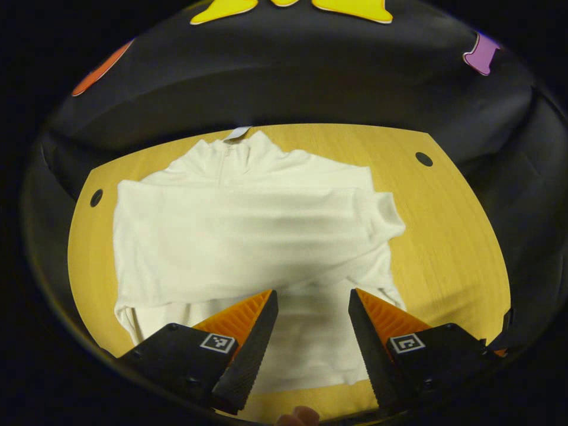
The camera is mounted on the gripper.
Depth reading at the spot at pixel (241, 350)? approx. 6.8 cm
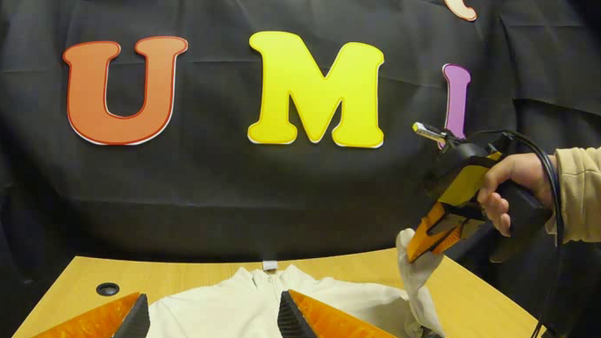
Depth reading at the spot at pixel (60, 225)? approx. 50.9 cm
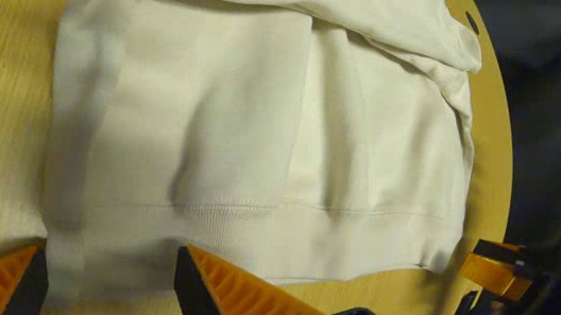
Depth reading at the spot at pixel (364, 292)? approx. 29.3 cm
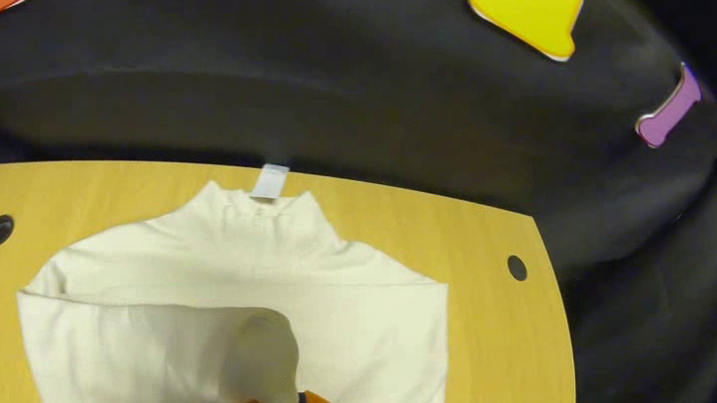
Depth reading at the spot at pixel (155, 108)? approx. 30.1 cm
